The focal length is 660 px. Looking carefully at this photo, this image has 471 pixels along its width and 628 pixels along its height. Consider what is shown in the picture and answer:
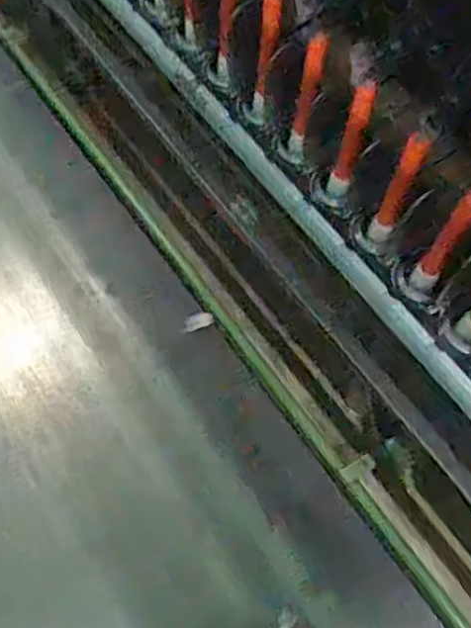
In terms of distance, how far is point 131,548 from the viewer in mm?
1192

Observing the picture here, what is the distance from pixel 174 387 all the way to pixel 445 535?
0.584m

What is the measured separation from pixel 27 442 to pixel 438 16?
106.4 cm

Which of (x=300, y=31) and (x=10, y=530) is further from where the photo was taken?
(x=10, y=530)

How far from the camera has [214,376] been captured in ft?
4.448

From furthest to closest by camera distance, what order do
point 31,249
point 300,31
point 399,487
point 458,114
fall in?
point 31,249 > point 399,487 > point 300,31 > point 458,114

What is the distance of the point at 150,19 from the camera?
0.826 metres

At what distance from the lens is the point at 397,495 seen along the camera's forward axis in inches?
50.27

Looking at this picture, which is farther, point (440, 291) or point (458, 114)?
point (440, 291)

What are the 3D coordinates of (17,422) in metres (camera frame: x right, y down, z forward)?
(-0.437, 0.218, 1.305)

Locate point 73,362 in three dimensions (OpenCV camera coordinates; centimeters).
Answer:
(-33.6, 10.1, 135.9)

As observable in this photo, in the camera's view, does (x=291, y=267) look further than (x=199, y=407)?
No

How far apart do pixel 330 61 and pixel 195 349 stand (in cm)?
82.3

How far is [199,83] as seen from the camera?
785 millimetres

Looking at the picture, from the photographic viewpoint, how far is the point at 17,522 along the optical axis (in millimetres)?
1218

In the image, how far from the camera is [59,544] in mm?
1198

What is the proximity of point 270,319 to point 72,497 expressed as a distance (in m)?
0.534

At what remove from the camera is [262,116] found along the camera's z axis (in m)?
0.747

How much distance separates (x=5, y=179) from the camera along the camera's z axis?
1621mm

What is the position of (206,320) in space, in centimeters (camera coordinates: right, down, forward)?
(-6.1, 1.5, 137.4)

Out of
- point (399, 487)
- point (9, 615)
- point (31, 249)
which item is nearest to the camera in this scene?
point (9, 615)

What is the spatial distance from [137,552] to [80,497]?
0.146 metres

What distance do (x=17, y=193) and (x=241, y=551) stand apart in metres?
0.990
